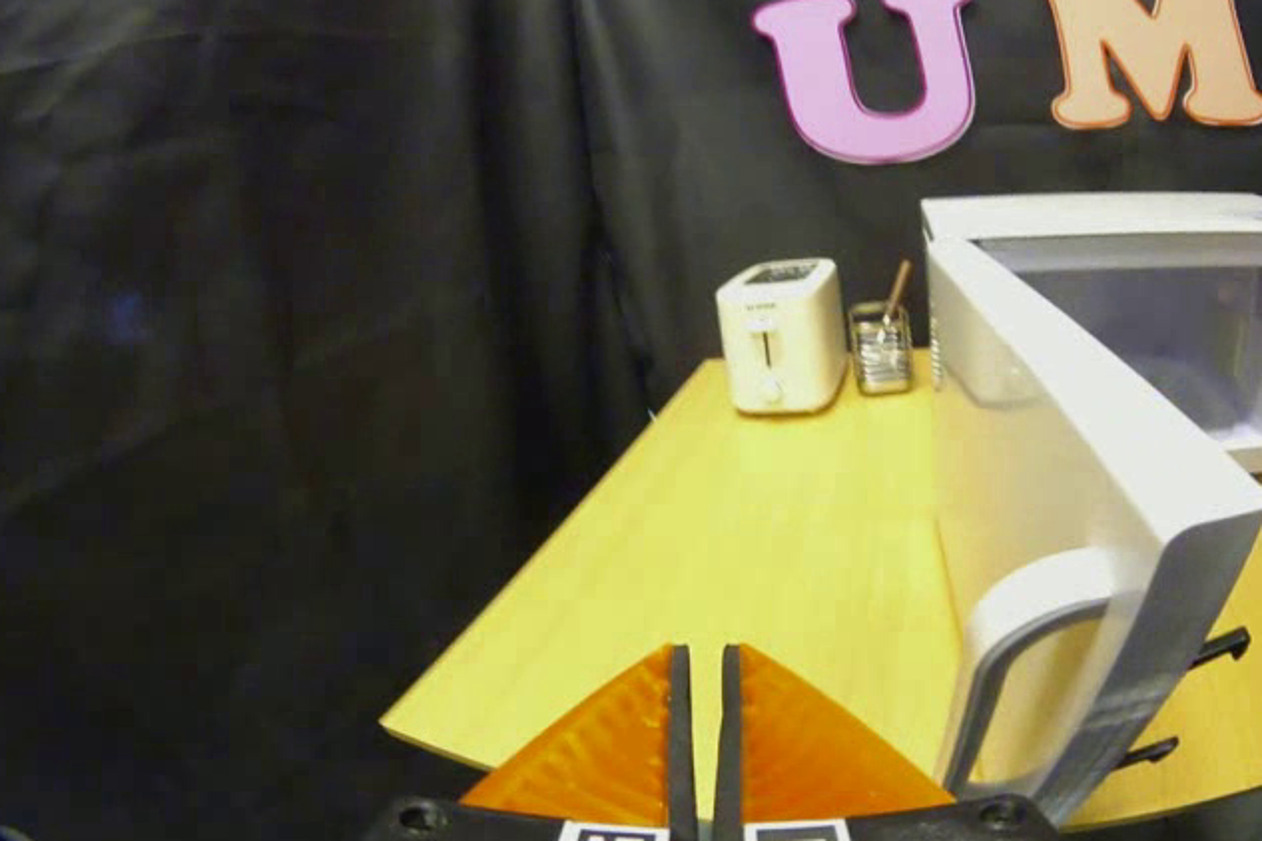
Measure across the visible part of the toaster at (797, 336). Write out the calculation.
True size ≈ 13.5 cm
Opposite edges: (723, 346), (844, 331)
Apparent size = √((844 − 723)² + (346 − 331)²) = 122 px
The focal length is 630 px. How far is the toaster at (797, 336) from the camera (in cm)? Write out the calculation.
Depth = focal length × true size ÷ apparent size = 630 × 13.5 ÷ 122 = 69.7 cm
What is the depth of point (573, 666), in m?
0.365
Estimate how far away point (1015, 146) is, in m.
0.712
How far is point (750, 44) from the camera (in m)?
0.775
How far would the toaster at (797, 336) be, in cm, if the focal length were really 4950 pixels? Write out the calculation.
Depth = focal length × true size ÷ apparent size = 4950 × 13.5 ÷ 122 = 547.7 cm
